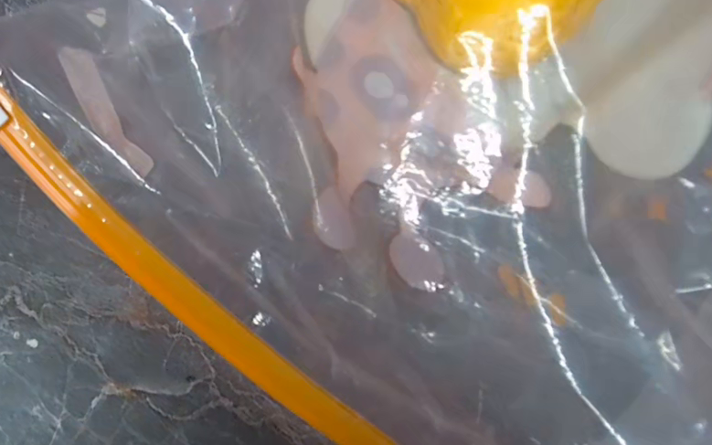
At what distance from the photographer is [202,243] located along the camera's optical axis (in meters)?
0.23

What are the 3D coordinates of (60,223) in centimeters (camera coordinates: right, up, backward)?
(-11.1, -0.1, -21.3)

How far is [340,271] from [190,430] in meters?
0.08

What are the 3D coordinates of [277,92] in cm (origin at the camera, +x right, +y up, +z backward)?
(-3.5, 5.1, -26.0)

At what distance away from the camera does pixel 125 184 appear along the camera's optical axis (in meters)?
0.23

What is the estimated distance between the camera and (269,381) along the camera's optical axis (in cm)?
23.3

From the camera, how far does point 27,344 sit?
0.20 meters

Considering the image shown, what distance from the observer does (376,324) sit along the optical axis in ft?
0.84

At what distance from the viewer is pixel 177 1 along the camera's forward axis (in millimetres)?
252

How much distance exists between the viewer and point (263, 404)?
23.0 centimetres

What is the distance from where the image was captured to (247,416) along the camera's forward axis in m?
0.23

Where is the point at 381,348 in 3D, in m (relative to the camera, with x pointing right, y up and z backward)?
(0.006, -0.045, -0.253)

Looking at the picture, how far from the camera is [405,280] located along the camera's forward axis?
0.26 meters
